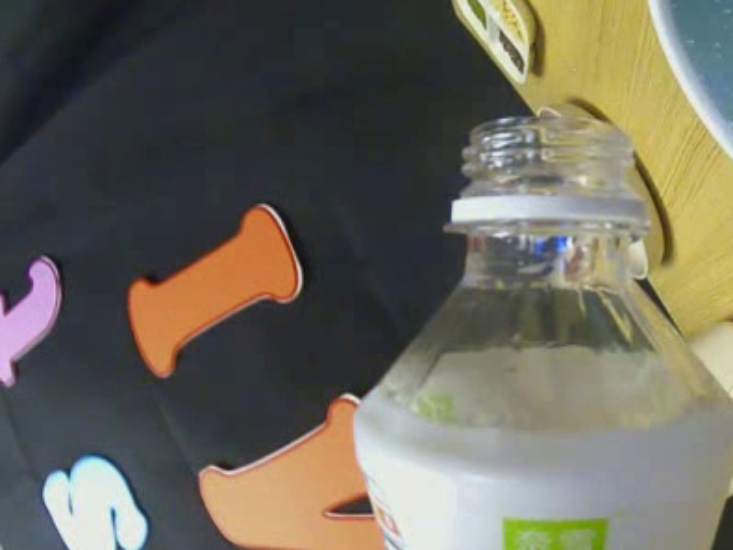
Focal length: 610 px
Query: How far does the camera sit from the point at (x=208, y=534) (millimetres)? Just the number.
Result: 764
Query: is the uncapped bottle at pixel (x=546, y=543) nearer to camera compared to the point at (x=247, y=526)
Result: Yes.
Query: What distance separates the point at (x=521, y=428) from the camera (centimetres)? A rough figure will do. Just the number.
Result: 7
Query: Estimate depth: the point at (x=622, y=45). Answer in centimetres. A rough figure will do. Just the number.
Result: 37
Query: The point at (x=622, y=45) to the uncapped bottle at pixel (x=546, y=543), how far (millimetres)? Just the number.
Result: 402
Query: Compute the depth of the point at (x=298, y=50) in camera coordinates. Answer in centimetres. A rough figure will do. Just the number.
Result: 90
